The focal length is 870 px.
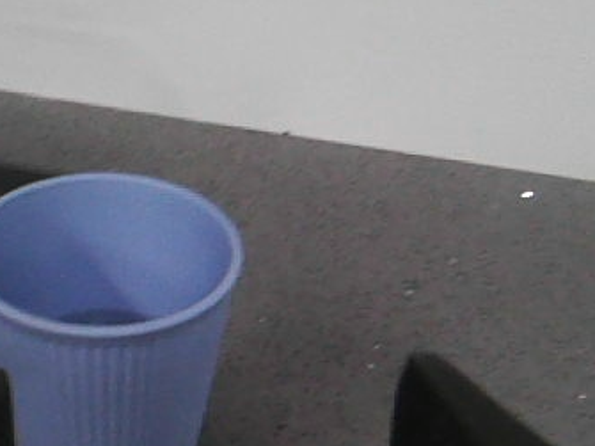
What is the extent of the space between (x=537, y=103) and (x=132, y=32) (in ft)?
0.82

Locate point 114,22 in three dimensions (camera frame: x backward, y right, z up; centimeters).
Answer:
(-52.7, -11.3, 12.4)

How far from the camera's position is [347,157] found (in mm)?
535

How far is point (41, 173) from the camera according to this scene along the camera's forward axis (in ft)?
1.53

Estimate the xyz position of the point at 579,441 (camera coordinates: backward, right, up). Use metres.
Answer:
(-0.366, 0.111, -0.087)

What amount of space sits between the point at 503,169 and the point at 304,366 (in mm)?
228

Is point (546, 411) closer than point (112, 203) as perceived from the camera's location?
No

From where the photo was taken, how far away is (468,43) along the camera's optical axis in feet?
1.70

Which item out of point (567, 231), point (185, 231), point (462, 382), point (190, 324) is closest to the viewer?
point (462, 382)

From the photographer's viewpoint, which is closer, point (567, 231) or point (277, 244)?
point (277, 244)

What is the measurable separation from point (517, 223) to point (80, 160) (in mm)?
248

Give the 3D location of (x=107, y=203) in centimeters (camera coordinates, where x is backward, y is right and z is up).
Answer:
(-29.3, -6.5, 0.7)

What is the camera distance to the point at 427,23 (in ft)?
1.68

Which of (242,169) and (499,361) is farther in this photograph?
(242,169)

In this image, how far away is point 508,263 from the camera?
1.525 ft

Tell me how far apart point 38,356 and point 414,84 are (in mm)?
360

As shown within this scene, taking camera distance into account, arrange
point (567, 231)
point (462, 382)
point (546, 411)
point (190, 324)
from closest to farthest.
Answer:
point (462, 382)
point (190, 324)
point (546, 411)
point (567, 231)

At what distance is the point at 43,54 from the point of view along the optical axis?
544 millimetres

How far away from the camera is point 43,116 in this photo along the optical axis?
53.0cm

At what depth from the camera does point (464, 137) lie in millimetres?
554

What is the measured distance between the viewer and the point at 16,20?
53.2cm

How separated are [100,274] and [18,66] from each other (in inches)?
12.21
